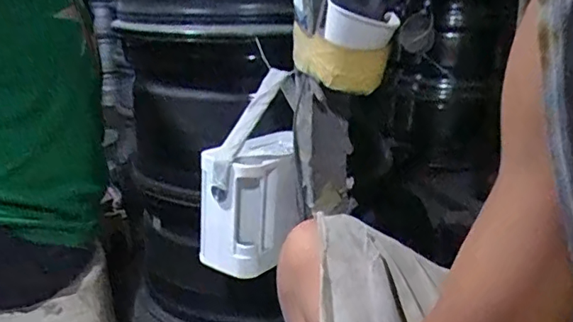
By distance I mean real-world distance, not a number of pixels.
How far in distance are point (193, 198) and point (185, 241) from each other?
6.42 inches

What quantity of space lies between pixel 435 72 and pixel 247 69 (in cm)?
94.0

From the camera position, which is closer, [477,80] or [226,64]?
[226,64]

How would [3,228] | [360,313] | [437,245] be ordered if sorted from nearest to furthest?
1. [360,313]
2. [3,228]
3. [437,245]

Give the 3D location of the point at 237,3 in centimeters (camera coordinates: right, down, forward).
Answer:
(-8.0, -25.9, 89.6)

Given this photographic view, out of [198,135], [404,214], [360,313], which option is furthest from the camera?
[404,214]

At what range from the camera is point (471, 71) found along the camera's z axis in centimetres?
171.7

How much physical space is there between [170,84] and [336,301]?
501 millimetres

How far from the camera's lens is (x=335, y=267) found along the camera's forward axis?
0.493 meters

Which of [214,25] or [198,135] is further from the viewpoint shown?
[198,135]

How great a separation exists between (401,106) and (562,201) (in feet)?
4.595

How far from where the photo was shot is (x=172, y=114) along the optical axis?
0.879 metres

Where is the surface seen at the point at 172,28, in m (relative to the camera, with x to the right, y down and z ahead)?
(-0.174, -0.202, 0.831)

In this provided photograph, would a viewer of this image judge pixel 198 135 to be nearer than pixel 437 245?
Yes

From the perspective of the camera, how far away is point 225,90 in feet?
2.901

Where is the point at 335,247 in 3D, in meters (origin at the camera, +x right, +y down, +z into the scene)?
(0.045, 0.079, 0.497)

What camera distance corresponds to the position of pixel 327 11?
0.606m

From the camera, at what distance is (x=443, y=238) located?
1.521 metres

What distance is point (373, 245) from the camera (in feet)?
1.672

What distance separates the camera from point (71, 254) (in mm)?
774

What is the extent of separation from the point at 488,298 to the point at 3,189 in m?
0.598

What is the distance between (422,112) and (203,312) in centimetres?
96.8

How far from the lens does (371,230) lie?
523 millimetres
